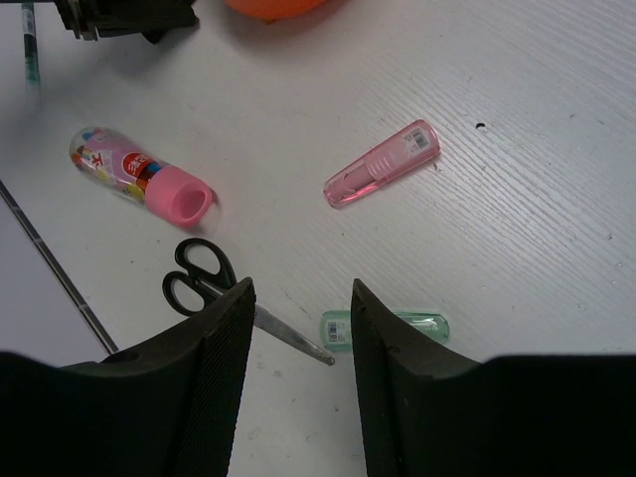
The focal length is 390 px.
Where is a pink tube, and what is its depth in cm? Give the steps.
Pixel: (383, 164)
Endpoints: (326, 199), (436, 133)
Size in the image = sqrt((436 - 326)^2 + (199 - 133)^2) = 128 px
Real size: about 8.6 cm
Distance = focal length * real size / size in the image = 390 * 8.6 / 128 = 26.2 cm
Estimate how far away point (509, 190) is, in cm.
24.4
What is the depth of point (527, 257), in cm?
23.8
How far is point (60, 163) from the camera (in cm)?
39.7
